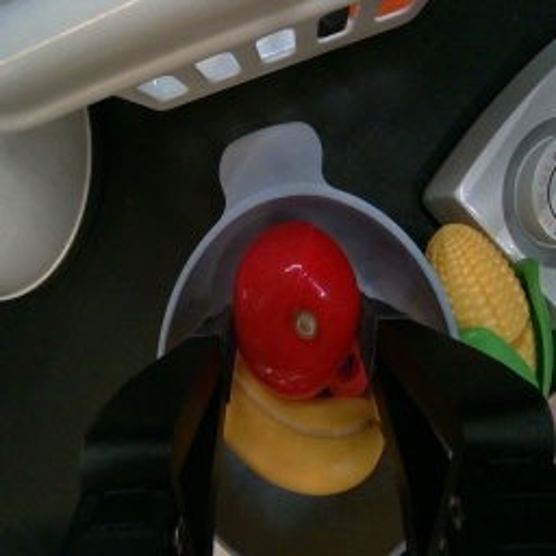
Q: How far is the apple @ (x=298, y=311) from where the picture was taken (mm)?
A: about 127 mm
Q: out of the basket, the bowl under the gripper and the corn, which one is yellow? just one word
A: corn
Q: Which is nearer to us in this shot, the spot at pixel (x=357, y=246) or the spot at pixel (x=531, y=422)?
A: the spot at pixel (x=531, y=422)
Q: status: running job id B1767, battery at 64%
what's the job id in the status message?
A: it's B1767
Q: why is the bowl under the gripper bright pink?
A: the bowl under the gripper is actually grey, not pink.
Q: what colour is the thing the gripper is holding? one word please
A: red
